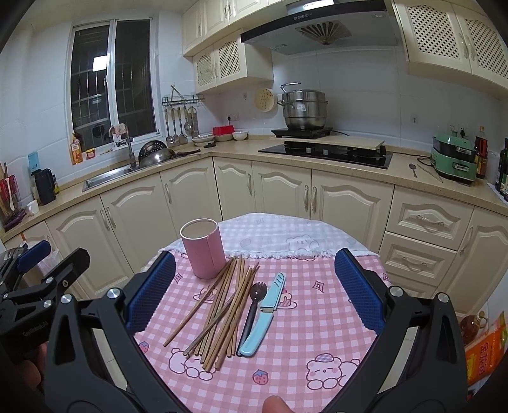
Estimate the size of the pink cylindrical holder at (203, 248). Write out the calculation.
Actual size ≈ 13.4 cm
Edges: (196, 218), (210, 279)
Apparent size = sqrt((210 - 196)^2 + (279 - 218)^2) = 63 px
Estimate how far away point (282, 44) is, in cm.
105.9
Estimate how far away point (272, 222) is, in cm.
57.6
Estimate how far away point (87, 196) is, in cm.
81.3
